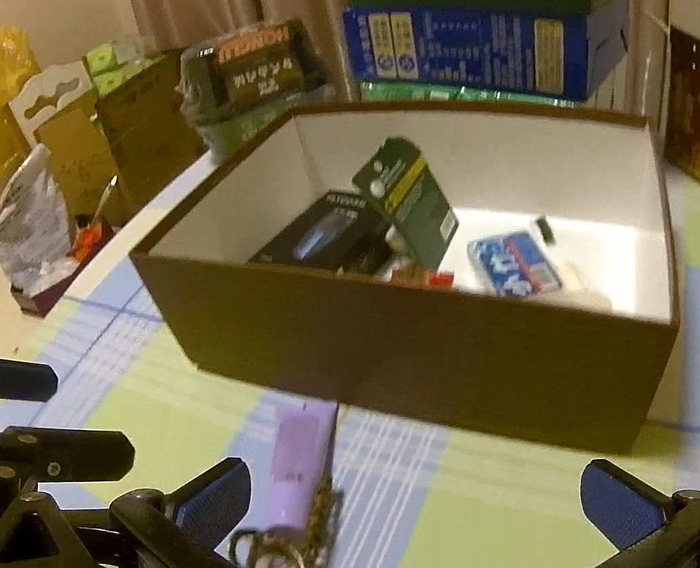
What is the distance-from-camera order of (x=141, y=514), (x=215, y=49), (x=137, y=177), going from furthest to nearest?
(x=137, y=177) > (x=215, y=49) > (x=141, y=514)

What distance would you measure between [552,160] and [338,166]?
212mm

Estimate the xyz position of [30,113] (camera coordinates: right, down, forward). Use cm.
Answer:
(-96.3, -52.8, 123.2)

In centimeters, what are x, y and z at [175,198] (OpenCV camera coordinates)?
(-23.3, -11.7, 64.5)

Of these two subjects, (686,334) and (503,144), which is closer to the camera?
(686,334)

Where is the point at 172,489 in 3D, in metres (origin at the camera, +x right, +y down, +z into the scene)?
(-0.126, 0.136, 0.313)

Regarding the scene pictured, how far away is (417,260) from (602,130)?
7.44 inches

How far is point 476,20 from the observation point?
0.43 m

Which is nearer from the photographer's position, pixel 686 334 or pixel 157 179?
pixel 686 334

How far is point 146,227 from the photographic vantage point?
607 millimetres

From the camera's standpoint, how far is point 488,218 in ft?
1.52

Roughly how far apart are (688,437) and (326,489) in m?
0.23

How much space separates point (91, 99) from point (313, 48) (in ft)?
3.30

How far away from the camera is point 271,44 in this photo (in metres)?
0.59

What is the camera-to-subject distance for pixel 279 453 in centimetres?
29.9

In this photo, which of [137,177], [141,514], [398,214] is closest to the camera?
[141,514]

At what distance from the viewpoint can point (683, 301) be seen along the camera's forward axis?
33.6 centimetres

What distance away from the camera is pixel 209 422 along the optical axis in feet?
1.16

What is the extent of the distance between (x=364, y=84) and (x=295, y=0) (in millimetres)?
1116

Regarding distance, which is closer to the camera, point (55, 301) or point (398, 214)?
point (398, 214)

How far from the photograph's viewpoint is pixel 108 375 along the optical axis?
16.46 inches

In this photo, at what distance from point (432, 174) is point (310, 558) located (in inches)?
12.89

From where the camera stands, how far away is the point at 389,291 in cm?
24.6
